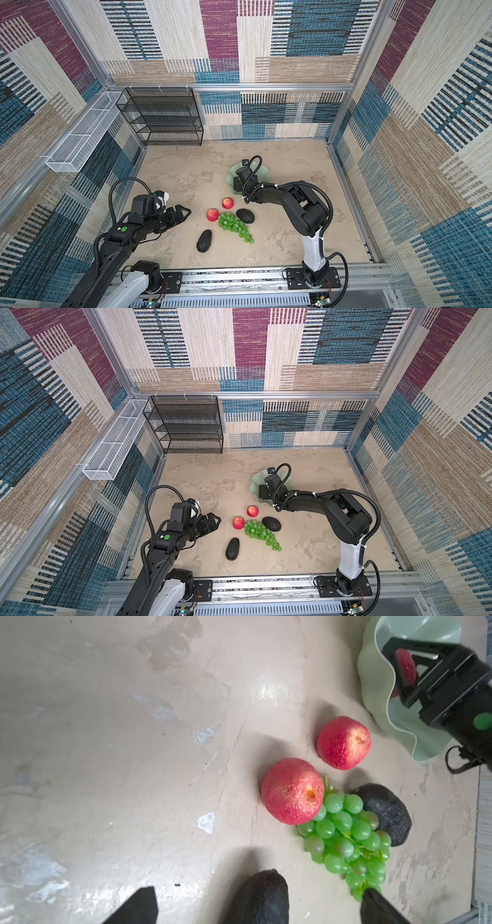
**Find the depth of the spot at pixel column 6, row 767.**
5.8 in

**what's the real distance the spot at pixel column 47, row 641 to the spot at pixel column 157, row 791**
4.4 in

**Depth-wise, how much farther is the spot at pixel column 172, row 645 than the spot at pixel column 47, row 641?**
1.5 in

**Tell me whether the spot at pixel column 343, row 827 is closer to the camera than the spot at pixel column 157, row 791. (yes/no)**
no

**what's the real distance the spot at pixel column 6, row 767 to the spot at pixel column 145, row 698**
3.5 in

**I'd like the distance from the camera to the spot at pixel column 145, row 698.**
7.3 in

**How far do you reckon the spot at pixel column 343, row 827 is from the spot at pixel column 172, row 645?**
8.6 in

